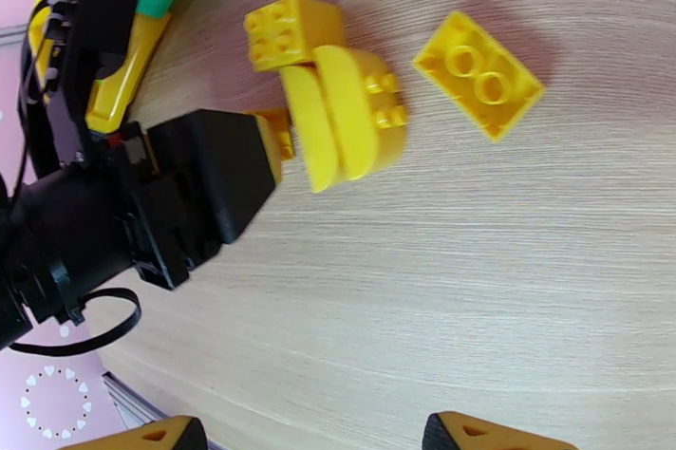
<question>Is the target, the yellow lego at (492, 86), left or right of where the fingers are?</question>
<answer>Right, that's it.</answer>
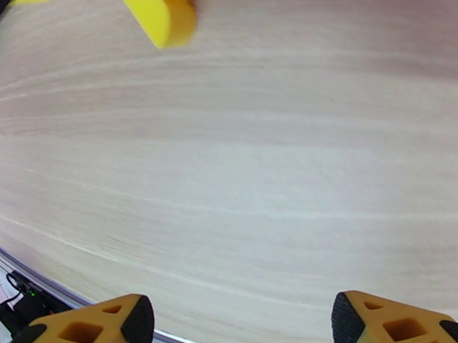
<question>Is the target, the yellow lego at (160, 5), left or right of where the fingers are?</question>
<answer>Left, that's it.</answer>
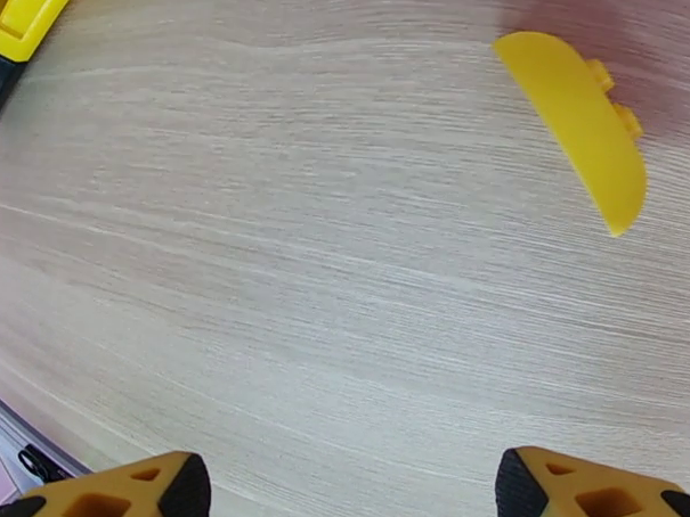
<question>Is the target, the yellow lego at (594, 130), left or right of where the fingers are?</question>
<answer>Right, that's it.</answer>
